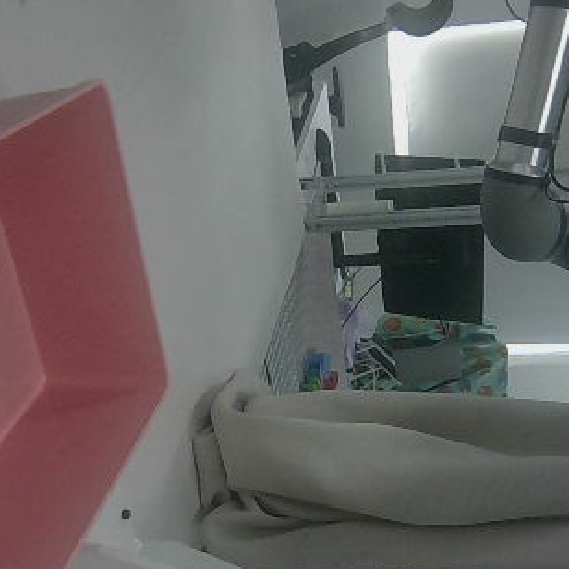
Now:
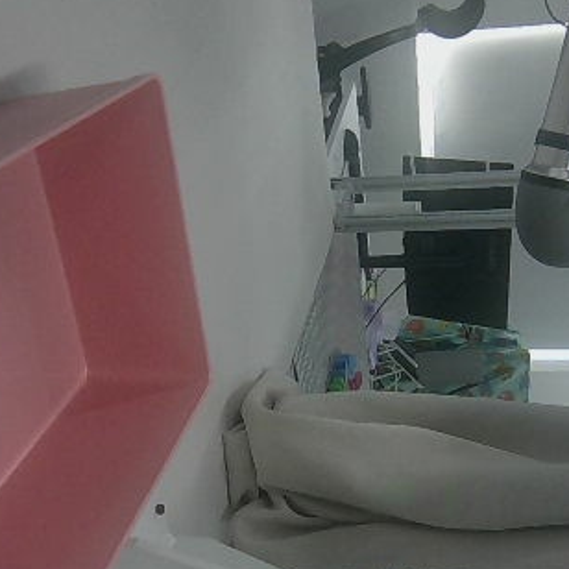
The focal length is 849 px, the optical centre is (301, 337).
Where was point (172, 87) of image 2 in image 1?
[126, 92]
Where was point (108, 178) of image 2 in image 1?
[57, 185]
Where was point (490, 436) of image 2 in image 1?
[458, 432]
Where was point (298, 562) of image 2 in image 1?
[270, 563]
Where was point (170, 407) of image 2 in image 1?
[128, 412]
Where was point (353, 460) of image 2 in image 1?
[322, 460]
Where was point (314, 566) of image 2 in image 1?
[285, 566]
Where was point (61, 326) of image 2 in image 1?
[17, 334]
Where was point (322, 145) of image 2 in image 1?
[290, 145]
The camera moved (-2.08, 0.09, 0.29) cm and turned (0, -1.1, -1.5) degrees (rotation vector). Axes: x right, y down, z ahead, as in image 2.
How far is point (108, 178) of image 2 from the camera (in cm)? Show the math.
Match in image 1: (57, 185)
Lens distortion: small
Corrected for the turn = (57, 185) rotated by (0, 1.1, 1.5) degrees = (79, 180)
Shift in x = 79 - 108 = -29 px
Pixels from centre = 79 - 301 = -222 px
Depth = (focal length * move right - pixels from centre * move ahead) / shift = (849 * (-2.08) - (-222) * 0.29) / (-29) = (-1765.92 - (-64.38)) / (-29) = -1701.54 / (-29) = 58.7 cm
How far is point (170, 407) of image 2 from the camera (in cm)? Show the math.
Match in image 1: (128, 412)
Lens distortion: small
Corrected for the turn = (128, 412) rotated by (0, 1.1, 1.5) degrees = (143, 407)
Shift in x = 143 - 170 = -27 px
Pixels from centre = 143 - 301 = -158 px
Depth = (focal length * move right - pixels from centre * move ahead) / shift = (849 * (-2.08) - (-158) * 0.29) / (-27) = (-1765.92 - (-45.82)) / (-27) = -1720.1 / (-27) = 63.7 cm
